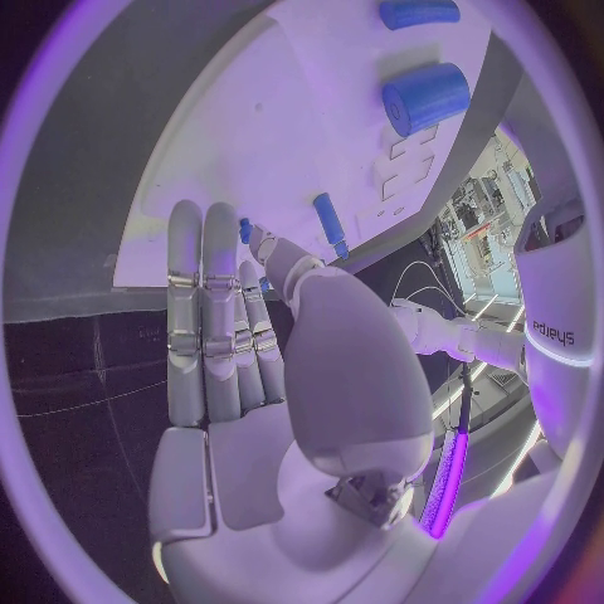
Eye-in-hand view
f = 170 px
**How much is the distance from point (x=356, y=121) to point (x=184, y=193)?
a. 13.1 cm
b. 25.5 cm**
a.

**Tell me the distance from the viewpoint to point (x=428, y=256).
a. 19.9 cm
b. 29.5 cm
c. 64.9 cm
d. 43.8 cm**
c.

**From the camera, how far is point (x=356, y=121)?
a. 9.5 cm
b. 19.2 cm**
a.

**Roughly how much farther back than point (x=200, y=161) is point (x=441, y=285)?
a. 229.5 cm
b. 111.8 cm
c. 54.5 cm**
c.

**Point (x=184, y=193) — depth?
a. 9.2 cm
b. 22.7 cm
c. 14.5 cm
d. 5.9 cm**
a.

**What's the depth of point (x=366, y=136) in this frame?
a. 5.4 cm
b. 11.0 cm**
b.

